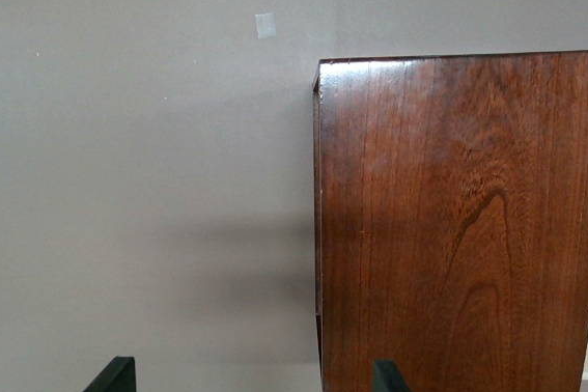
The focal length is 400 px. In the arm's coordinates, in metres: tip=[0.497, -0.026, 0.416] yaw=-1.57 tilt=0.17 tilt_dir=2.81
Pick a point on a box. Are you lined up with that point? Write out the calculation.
Box: pixel (452, 225)
Spot straight below the gripper: (288, 187)
Error right in the picture ≈ 0.156 m
Error up in the picture ≈ 0.001 m
Picture right, in the arm's axes = (cos(yaw), sin(yaw)) = (cos(-1.57), sin(-1.57)) = (0.001, -1.000)
Picture up, in the arm's axes = (-sin(yaw), cos(yaw)) = (1.000, 0.001)
Move = error right · picture right + error up · picture up = 0.156 · (0.001, -1.000) + 0.001 · (1.000, 0.001) = (0.001, -0.156) m
Goal = tip + move = (0.497, -0.026) + (0.001, -0.156) = (0.498, -0.182) m
Distance to move = √(0.001² + (-0.156)²) = 0.156 m
Lined up (within 0.02 m)? 0.156 ≥ 0.02, so no
